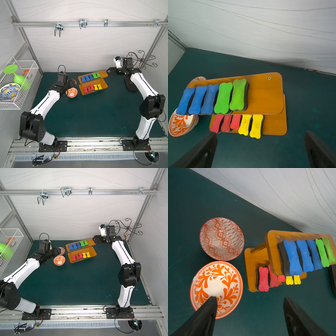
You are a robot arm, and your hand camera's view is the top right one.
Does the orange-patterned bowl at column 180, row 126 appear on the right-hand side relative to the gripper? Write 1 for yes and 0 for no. 0
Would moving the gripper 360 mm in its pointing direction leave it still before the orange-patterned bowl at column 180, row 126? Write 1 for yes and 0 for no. 0
